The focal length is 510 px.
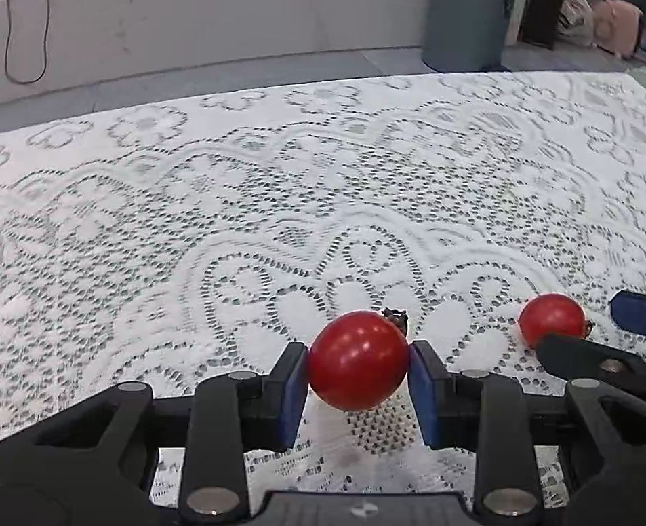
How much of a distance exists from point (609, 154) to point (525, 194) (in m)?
0.12

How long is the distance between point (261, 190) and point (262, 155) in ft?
0.12

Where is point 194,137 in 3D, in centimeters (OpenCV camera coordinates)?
(-9.1, -8.7, 34.1)

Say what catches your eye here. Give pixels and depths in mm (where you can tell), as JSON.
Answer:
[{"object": "grey bin", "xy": [473, 3], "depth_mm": 1237}, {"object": "lace tablecloth", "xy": [158, 220]}, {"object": "red cherry tomato", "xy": [358, 361], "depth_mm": 147}]

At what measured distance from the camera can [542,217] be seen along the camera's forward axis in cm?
29.5

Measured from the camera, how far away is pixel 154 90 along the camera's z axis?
1277mm

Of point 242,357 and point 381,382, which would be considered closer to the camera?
point 381,382

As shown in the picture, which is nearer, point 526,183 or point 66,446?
point 66,446

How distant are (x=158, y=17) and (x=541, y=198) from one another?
125.8 cm

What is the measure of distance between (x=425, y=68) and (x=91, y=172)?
4.326 feet

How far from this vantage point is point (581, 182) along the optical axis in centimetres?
32.5

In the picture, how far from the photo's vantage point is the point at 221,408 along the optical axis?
0.10m

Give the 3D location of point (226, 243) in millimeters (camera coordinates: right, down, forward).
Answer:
(-52, -10, 268)

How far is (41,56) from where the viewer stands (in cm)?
116.4

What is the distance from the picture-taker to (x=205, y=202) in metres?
0.29

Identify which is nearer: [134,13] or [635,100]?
[635,100]

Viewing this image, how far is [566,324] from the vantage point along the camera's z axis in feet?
0.68

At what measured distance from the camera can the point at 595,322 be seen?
0.24 metres
